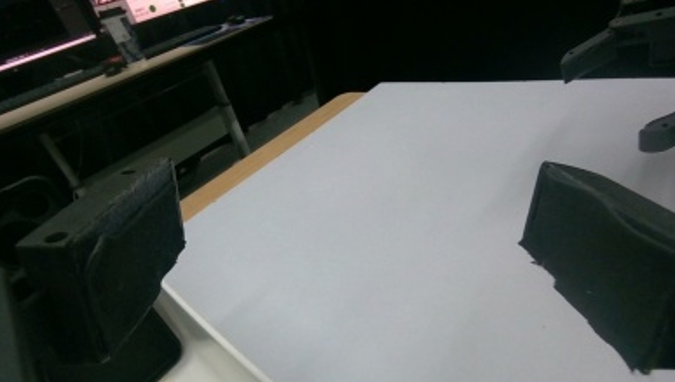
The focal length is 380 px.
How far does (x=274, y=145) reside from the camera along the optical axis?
649mm

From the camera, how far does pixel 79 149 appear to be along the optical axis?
1.641m

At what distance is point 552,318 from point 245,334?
22.1 cm

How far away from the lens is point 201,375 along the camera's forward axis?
268 mm

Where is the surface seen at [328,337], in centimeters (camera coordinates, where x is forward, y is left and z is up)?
(27.7, 0.7, -10.8)

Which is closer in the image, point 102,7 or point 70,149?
point 102,7

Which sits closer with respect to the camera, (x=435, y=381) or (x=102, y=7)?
(x=435, y=381)

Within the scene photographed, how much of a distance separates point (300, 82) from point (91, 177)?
1.587 meters

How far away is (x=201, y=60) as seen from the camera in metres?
1.201

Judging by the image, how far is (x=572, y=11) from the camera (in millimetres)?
987

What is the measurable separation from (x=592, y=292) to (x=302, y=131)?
61.5cm

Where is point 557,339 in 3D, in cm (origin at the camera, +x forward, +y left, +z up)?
(23.8, -13.6, -9.2)

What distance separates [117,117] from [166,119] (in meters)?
0.249

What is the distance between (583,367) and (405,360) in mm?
101

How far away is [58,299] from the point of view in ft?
0.199

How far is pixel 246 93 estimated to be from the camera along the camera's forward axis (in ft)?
8.046

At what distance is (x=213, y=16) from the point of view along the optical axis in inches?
83.38

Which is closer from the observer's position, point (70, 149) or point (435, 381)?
point (435, 381)

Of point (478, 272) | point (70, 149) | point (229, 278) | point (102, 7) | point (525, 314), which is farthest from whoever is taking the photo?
point (70, 149)

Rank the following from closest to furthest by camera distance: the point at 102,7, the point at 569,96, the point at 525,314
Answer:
the point at 525,314 → the point at 569,96 → the point at 102,7

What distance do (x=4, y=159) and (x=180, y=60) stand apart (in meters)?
0.947

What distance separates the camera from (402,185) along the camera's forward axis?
1.378ft

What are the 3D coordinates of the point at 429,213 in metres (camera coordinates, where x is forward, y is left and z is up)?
(0.368, -0.089, -0.022)
